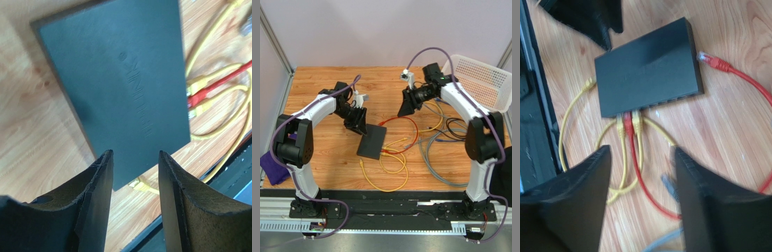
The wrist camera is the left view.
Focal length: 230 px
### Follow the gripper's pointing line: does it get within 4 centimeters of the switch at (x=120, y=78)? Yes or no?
yes

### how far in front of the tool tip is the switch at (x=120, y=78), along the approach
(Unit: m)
0.052

